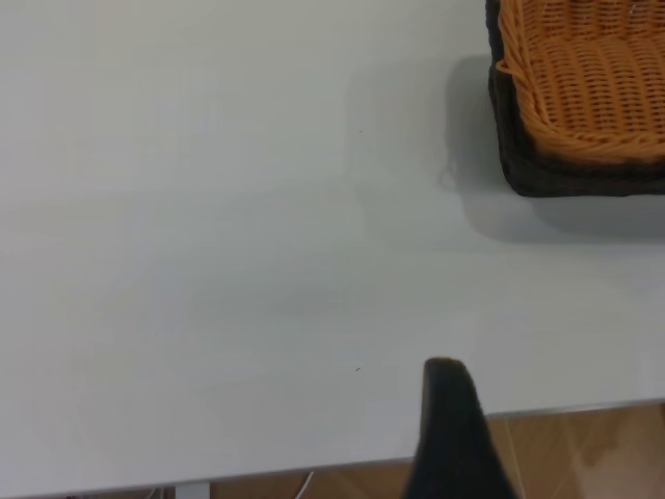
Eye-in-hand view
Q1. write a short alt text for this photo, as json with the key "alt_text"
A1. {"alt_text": "a mostly bare white tabletop with woven brown and black baskets at the upper right"}

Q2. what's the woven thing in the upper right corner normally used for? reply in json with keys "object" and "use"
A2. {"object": "basket", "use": "holding or storing small items"}

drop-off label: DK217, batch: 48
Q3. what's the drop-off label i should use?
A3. the drop-off label is DK217.

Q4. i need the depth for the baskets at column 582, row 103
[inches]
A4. 21.2 in

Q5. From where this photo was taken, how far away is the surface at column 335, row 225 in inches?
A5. 20.8 in

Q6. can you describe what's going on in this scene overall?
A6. the camera looks down at a white tabletop that's mostly empty, with brown and black woven material cut off at the upper right corner. a dark, blurry gripper finger pokes in from the bottom, and a brown floor shows past the table's near edge.

